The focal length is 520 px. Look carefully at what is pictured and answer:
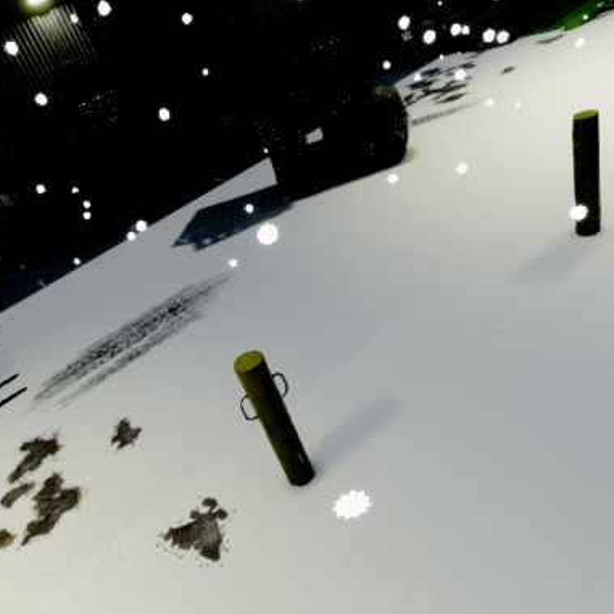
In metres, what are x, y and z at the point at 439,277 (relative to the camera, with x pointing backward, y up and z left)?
(-6.05, 0.30, -1.44)

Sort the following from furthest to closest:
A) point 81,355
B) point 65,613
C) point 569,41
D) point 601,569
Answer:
point 569,41
point 81,355
point 65,613
point 601,569

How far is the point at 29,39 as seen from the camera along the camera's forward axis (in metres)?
14.9

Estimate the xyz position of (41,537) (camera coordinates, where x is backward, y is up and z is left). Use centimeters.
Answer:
(-433, -212, 245)

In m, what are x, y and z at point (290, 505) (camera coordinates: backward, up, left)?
(-3.70, -1.47, 0.13)

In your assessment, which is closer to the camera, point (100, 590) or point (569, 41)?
point (100, 590)

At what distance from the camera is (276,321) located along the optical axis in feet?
20.8

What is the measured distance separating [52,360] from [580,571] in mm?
7131

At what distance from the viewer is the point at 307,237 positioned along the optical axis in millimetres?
8288

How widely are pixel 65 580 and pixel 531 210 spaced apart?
6376 millimetres

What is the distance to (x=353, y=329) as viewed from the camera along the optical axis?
18.7ft

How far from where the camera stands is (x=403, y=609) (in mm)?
2858

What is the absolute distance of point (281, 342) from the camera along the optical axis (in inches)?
233

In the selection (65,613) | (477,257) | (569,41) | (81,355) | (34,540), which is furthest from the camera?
(569,41)

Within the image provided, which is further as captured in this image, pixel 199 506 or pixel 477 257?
pixel 477 257

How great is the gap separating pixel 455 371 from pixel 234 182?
9.47 m

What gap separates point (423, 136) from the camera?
10704mm

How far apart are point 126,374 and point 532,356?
4639mm

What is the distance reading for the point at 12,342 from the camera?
28.4 feet

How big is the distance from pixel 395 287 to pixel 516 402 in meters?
2.44

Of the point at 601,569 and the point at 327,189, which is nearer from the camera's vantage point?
the point at 601,569

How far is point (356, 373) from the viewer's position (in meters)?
4.78

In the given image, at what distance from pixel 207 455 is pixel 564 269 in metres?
3.78
